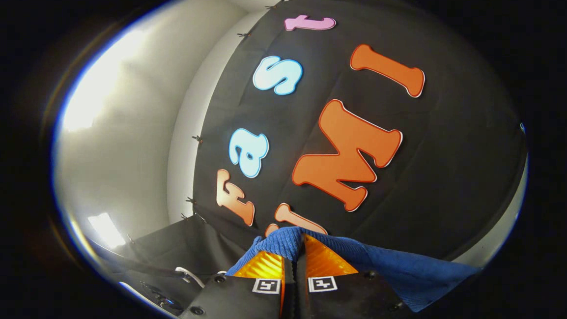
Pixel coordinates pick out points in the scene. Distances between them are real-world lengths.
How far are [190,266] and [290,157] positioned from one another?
3.286ft

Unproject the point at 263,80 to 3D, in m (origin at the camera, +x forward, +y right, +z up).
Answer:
(0.618, -0.093, 0.401)

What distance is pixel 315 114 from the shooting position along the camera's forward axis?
0.55 m

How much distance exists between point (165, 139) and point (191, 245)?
1081 millimetres

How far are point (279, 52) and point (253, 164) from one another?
24.08 inches

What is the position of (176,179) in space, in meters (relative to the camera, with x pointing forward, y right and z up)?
(1.182, -0.976, -0.189)

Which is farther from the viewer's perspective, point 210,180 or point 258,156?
point 210,180

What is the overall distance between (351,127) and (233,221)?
2.951ft

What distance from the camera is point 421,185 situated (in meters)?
0.41

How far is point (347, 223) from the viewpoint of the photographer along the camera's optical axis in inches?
22.09

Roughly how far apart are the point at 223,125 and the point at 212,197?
551 millimetres

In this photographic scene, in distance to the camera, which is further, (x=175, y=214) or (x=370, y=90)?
(x=175, y=214)

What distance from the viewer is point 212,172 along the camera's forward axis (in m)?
0.90

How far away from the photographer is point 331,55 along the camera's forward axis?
0.47m

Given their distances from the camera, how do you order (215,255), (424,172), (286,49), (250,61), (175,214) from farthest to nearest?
(175,214)
(215,255)
(250,61)
(286,49)
(424,172)

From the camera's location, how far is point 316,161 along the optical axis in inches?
22.67

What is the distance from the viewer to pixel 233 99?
730 mm

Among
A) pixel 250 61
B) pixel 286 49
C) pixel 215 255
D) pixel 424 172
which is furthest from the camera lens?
pixel 215 255

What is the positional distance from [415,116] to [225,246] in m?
1.36

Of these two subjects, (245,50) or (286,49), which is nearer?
(286,49)

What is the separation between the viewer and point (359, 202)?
1.720ft

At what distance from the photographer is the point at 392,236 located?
49.2 cm

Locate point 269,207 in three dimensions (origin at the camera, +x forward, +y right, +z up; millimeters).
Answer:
(719, -69, -258)
